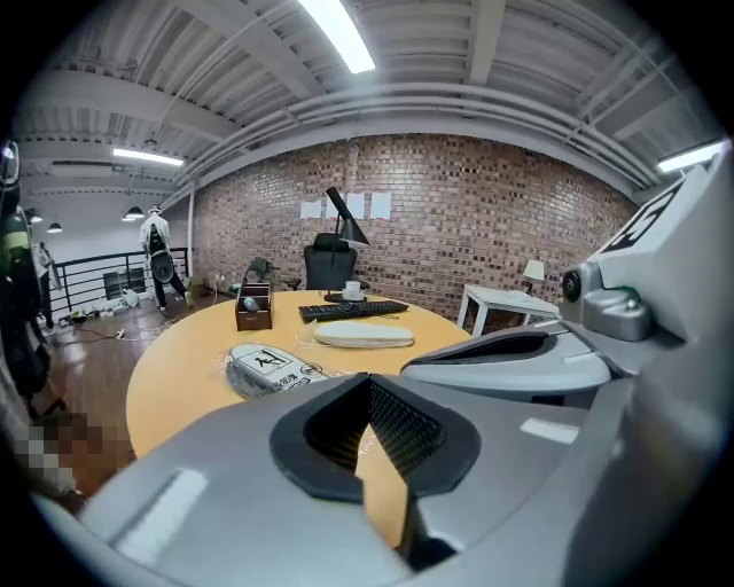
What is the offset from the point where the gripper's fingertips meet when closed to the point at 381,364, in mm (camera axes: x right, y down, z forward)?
(29, 113, 261)

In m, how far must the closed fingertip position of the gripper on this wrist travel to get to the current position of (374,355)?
0.309

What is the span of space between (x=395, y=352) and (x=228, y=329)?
48.3 centimetres

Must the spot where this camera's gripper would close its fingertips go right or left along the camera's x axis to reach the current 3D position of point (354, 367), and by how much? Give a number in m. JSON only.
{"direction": "left", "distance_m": 0.029}

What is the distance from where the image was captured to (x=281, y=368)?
267mm

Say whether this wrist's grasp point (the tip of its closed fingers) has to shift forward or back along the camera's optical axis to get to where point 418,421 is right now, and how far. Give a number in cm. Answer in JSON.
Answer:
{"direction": "back", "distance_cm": 5.1}

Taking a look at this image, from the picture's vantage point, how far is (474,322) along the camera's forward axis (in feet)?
5.566

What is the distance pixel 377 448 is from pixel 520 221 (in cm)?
220.5

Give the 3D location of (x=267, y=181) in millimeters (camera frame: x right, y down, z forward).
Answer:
(-1446, -1622, 2132)

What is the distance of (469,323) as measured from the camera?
171.3 cm

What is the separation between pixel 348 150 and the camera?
1.742 m

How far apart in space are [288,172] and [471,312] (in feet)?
9.569

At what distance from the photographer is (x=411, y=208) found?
169.3cm

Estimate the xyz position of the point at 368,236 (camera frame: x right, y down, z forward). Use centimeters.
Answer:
(4.2, -59.8, 187.7)

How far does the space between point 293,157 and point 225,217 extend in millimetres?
1725

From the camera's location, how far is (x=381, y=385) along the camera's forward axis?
90 millimetres

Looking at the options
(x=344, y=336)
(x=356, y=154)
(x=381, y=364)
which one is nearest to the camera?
(x=381, y=364)

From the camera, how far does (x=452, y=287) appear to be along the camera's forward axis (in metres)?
1.720

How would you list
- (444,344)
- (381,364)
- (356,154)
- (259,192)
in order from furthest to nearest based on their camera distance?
(259,192)
(356,154)
(444,344)
(381,364)

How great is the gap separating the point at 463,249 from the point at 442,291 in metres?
0.500

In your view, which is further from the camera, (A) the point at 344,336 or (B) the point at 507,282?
(B) the point at 507,282

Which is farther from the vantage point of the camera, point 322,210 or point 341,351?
point 322,210

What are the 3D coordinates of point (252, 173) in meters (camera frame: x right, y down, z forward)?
(-1.805, -1.884, 2.186)

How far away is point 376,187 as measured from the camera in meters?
1.747

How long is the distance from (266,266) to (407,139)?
2.430 m

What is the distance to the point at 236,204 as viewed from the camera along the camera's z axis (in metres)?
2.383

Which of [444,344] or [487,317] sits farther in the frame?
[487,317]
